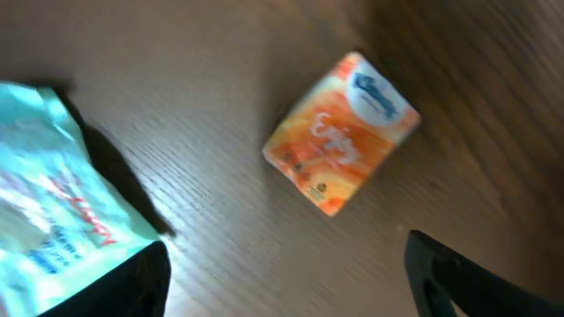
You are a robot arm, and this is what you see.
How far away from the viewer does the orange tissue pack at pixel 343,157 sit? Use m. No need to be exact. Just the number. 0.15
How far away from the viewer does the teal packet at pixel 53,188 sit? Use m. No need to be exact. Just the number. 0.14
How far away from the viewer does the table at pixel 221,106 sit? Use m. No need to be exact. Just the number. 0.17
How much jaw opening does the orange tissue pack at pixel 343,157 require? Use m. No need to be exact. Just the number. 0.07
